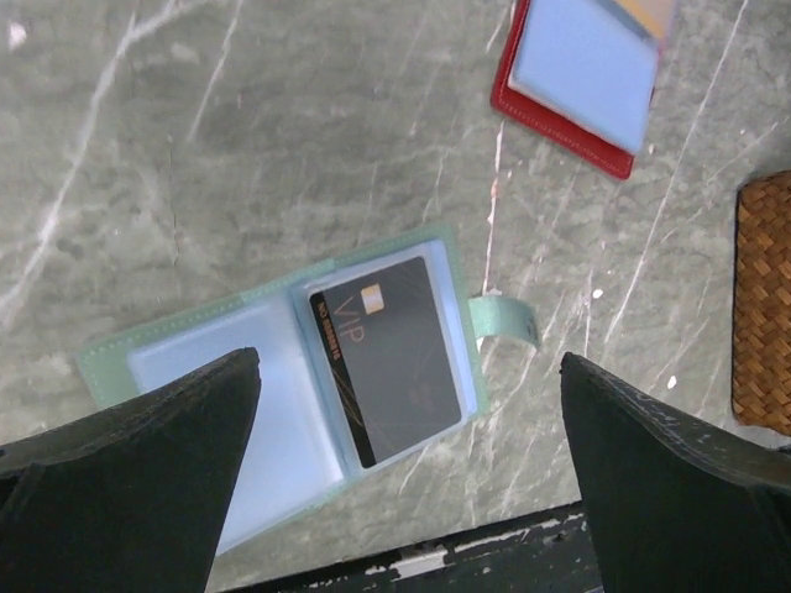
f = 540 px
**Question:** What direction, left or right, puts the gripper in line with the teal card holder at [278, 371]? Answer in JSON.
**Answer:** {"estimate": "left"}

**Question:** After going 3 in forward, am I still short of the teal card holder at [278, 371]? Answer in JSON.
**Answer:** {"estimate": false}

